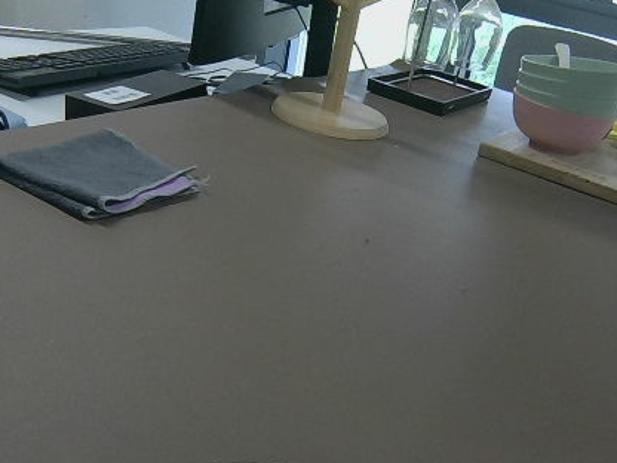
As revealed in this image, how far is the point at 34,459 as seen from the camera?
0.309 meters

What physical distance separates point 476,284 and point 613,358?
4.57 inches

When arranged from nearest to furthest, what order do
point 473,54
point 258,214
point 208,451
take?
point 208,451 → point 258,214 → point 473,54

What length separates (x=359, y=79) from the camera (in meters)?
1.118

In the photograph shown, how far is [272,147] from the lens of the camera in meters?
0.749

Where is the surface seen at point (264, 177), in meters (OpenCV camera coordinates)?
(-0.042, -0.052, 0.670)

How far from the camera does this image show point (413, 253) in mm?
570

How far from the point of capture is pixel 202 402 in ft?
1.184

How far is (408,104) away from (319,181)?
39.6cm

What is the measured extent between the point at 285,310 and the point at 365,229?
16.5 cm

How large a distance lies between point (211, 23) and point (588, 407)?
0.664m

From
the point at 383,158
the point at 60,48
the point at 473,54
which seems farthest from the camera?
the point at 60,48

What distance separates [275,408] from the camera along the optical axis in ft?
1.202

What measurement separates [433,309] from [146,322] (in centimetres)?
20.1

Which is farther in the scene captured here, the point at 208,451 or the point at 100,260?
the point at 100,260

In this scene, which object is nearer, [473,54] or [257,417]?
[257,417]

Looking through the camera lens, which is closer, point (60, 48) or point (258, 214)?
point (258, 214)

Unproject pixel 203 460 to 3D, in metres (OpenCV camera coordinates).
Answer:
(-0.050, 0.109, 0.324)

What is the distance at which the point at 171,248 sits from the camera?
0.509 metres

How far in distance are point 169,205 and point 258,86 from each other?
435 millimetres

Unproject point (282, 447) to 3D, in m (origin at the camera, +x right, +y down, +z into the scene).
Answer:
(-0.013, 0.108, 0.340)

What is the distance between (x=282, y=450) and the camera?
1.109 ft

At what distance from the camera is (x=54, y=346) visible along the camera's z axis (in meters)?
0.383
